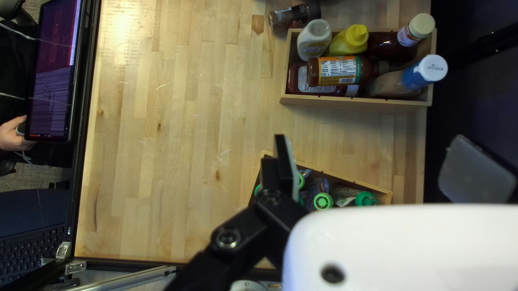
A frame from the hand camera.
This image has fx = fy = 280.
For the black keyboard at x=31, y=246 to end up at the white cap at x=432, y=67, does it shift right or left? right
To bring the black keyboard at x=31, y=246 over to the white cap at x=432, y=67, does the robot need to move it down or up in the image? up
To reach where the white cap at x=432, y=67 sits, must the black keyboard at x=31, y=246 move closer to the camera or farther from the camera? closer
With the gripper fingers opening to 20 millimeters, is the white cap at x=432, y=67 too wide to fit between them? Yes.
